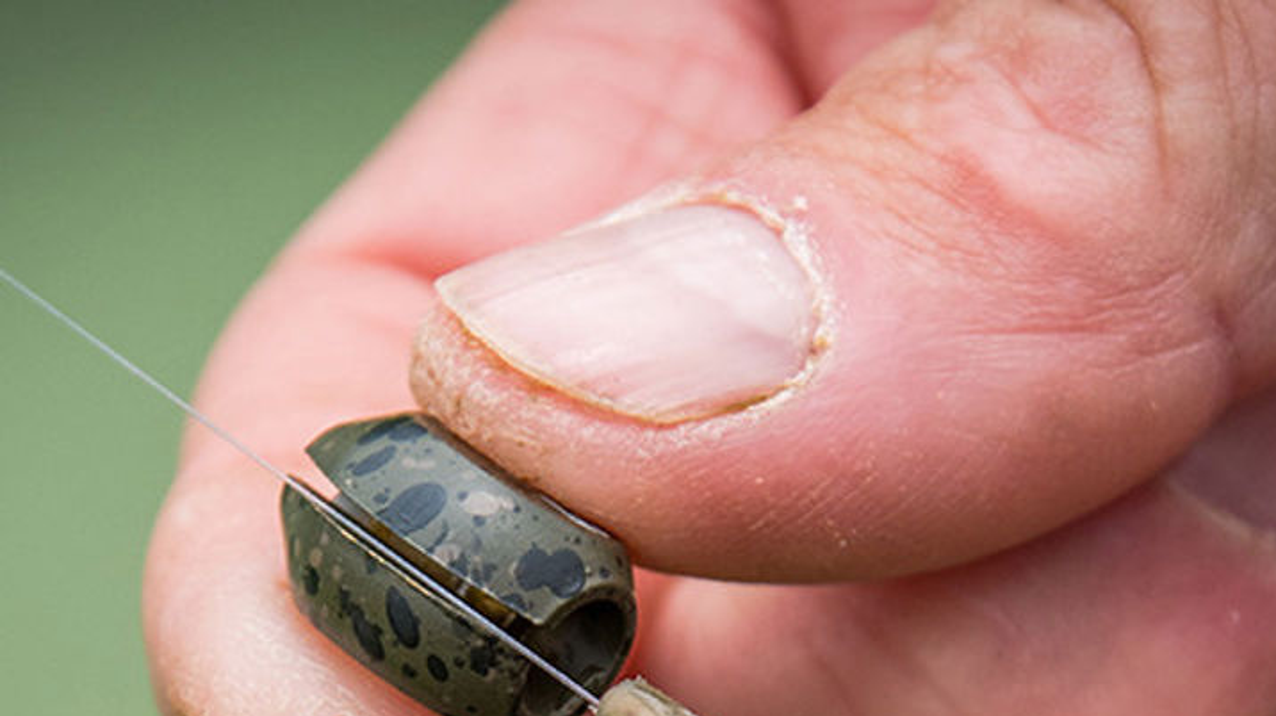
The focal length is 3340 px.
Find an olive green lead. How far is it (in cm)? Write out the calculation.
Pixel: (471, 563)
Edges: (307, 449), (610, 681)
Apparent size = √((610 - 307)² + (681 - 449)²) = 382 px
Actual size ≈ 1.4 cm
Distance = focal length × actual size / apparent size = 3340 × 1.4 / 382 = 12.2 cm
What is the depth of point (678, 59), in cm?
17.6
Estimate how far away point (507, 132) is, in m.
0.170
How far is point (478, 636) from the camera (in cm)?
12.1
